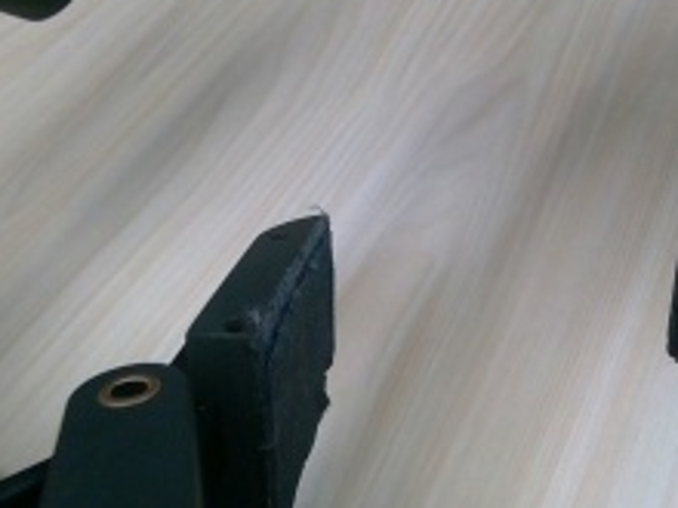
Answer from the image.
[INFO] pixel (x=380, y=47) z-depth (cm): 37.6
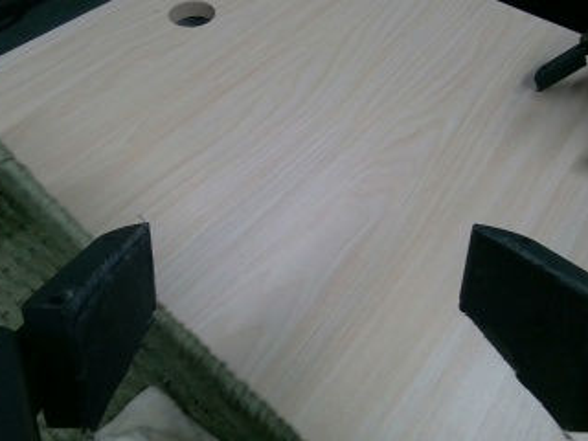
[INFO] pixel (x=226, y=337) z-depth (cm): 24.4
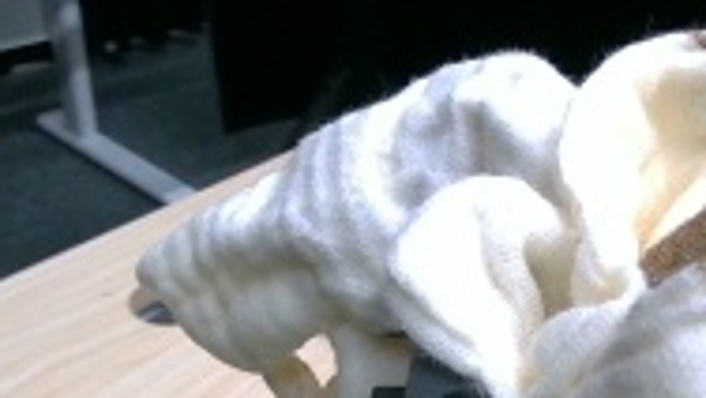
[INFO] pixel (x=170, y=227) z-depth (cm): 59.2
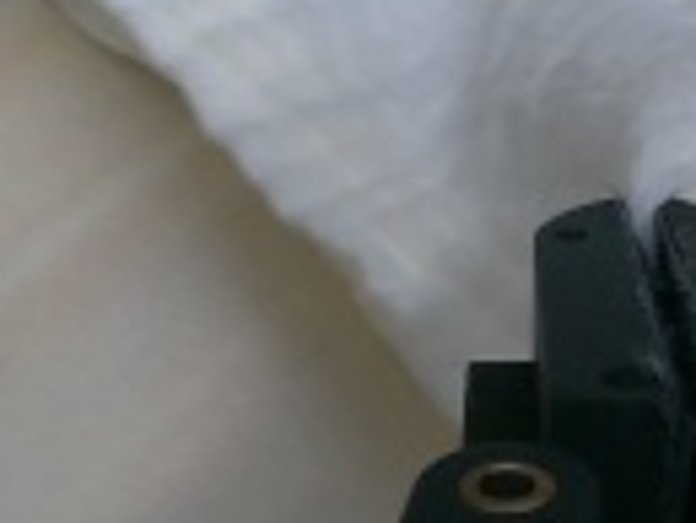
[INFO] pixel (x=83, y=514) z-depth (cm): 15.7
